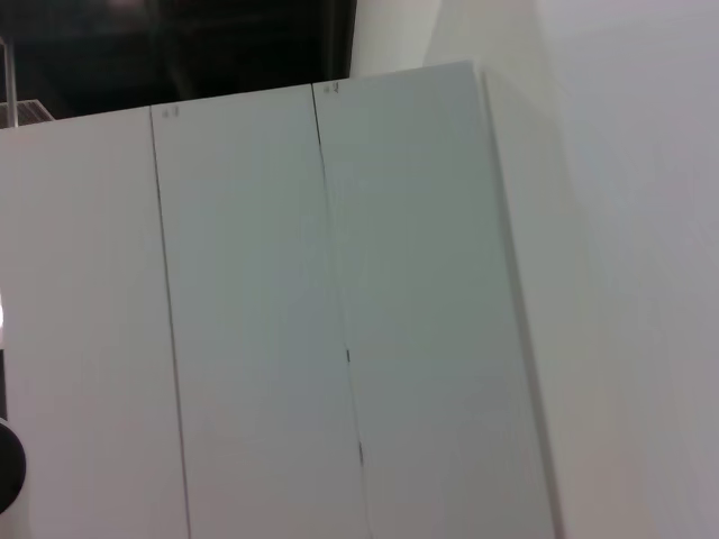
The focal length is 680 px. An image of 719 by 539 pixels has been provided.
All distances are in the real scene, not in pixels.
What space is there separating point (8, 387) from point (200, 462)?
1.392 ft

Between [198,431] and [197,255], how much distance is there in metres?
0.367

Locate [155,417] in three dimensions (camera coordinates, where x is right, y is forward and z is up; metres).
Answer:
(-0.427, 1.380, -0.292)

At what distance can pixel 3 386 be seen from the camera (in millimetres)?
1405

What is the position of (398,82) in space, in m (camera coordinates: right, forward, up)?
(0.071, 1.545, 0.431)

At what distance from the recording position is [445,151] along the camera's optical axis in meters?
1.492

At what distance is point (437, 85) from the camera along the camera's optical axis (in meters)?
1.536

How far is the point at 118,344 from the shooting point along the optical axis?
1.413 metres

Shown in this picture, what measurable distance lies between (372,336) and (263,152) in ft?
1.562

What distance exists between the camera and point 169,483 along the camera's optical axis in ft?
4.423

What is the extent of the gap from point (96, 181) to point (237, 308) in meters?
0.422

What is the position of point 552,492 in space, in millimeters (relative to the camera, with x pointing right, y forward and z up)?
(350, 1296, -417)

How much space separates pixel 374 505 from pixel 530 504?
0.301 meters

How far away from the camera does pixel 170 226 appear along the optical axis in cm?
146.7

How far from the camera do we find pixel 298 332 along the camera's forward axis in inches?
55.78

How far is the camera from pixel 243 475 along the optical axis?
135.2cm

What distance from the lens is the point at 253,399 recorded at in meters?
1.389

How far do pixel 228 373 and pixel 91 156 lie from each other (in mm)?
570
